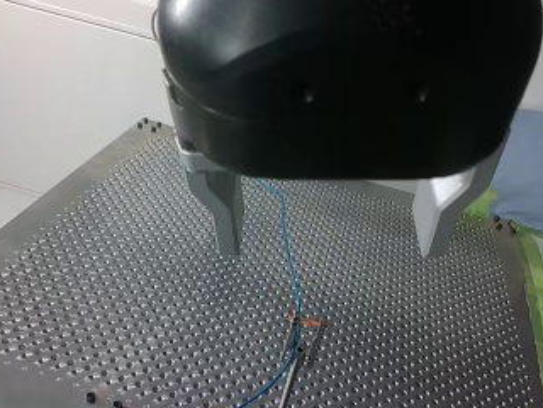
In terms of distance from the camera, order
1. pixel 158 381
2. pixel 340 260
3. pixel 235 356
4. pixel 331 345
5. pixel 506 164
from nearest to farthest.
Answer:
pixel 158 381 → pixel 235 356 → pixel 331 345 → pixel 340 260 → pixel 506 164

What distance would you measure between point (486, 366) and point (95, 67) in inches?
56.11

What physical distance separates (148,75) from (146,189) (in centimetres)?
81.3

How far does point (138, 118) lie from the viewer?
169.9 cm

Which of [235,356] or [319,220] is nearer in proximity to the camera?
[235,356]

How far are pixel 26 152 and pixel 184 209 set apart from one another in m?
1.25

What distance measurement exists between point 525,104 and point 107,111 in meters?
1.27

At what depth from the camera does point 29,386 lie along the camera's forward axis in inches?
21.64

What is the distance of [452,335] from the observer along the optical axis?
73.0 cm

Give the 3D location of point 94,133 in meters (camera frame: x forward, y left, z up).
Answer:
(1.771, 0.594, 0.236)

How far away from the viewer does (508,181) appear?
117.0 centimetres

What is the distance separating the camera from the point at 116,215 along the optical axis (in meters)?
0.83

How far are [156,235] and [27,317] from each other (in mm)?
228

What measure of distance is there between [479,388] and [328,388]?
0.676 ft

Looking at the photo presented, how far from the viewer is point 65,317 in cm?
63.7

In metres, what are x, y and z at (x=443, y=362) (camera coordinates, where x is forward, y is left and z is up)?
(0.681, -0.232, -0.214)

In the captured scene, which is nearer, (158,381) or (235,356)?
(158,381)

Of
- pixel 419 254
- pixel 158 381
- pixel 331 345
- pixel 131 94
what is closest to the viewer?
pixel 158 381

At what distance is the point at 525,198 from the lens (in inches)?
44.35

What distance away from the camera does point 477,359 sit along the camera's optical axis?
2.291ft

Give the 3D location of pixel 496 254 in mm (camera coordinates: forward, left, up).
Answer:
(936, -415, -92)

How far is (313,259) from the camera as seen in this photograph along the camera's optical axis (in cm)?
82.3

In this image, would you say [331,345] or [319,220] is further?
[319,220]
